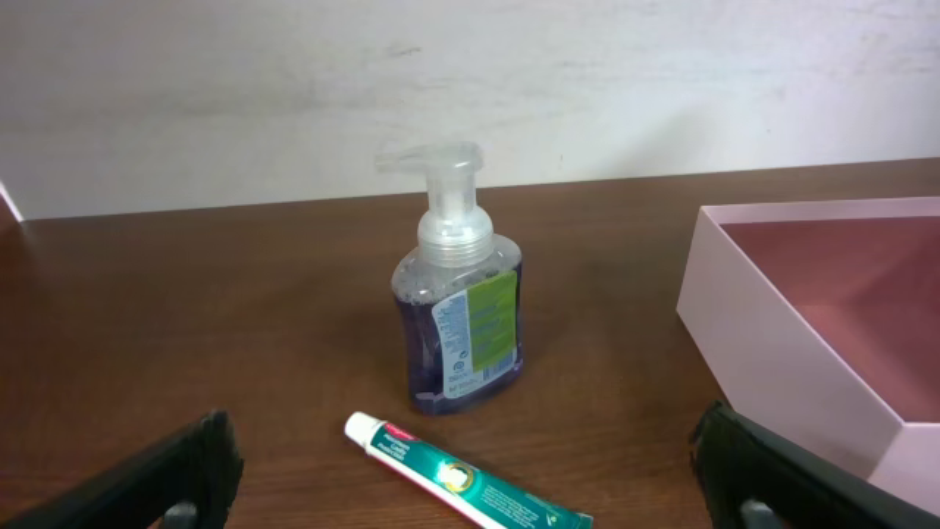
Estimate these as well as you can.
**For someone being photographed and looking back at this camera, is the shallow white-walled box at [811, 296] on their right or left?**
Left.

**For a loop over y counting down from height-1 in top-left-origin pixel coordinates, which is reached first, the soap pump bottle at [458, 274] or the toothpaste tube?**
The toothpaste tube.

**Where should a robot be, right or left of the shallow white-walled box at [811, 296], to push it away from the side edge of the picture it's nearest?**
Right.

